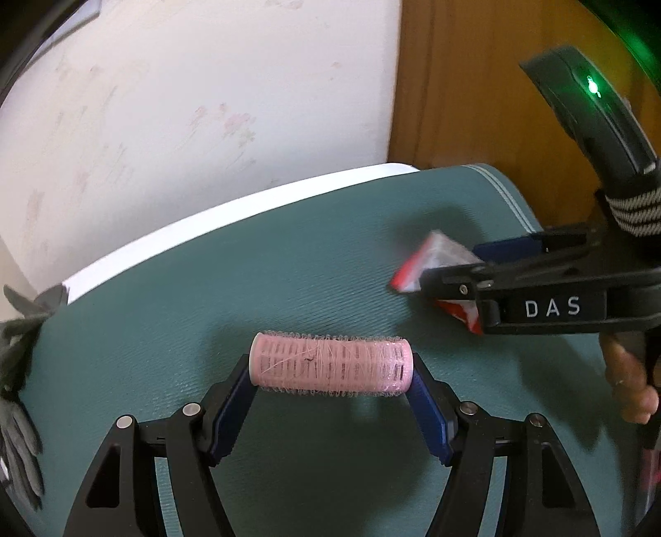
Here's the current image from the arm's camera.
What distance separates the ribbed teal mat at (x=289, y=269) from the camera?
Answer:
16.5 centimeters
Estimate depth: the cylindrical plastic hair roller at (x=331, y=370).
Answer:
9.9 centimeters
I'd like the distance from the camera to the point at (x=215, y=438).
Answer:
6.3 centimeters
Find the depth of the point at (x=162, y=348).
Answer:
12.9 centimeters
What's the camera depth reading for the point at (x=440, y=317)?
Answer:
15.2 centimeters
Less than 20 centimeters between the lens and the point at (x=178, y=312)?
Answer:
yes
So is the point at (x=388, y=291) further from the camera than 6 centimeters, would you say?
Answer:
yes
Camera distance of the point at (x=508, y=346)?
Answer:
14.1 centimeters
